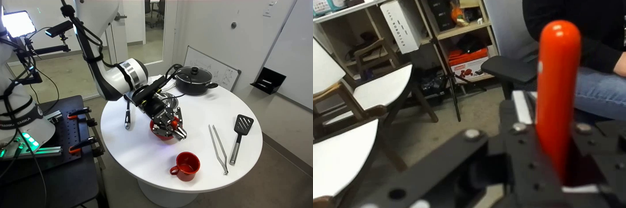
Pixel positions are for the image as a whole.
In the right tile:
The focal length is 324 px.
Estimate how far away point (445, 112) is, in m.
2.351
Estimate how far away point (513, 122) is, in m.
0.134
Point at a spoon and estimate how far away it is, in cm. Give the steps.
Pixel: (558, 94)
Opposite edges: (536, 99), (573, 102)
Size in pixels = √((573 - 536)² + (102 - 99)²) = 37 px
Actual size ≈ 1.3 cm
Depth = focal length × actual size / size in pixels = 324 × 1.3 / 37 = 11.4 cm
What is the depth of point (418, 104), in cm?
257.6
